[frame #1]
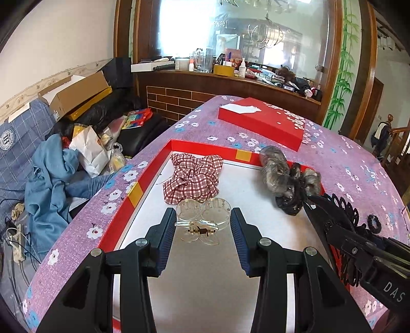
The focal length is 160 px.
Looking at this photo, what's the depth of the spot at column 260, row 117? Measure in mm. That's 377mm.
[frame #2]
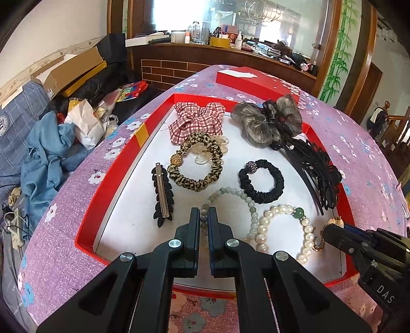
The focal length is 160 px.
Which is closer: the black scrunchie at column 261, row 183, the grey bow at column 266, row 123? Looks like the black scrunchie.
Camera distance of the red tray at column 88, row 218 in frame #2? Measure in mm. 97mm, roughly.
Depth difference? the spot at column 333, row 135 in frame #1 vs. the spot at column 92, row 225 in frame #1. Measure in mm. 342mm.
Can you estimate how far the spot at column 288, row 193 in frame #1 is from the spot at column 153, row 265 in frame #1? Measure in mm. It's about 163mm.
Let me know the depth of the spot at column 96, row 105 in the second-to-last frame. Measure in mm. It's 666mm away.
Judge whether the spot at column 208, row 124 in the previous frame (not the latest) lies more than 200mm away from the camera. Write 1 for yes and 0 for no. 1
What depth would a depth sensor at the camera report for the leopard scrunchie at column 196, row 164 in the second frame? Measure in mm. The camera is 169mm from the leopard scrunchie at column 196, row 164 in the second frame.
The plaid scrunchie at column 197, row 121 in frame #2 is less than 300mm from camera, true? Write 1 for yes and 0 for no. 1
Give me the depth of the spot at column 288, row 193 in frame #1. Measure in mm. It's roughly 167mm from the lens.
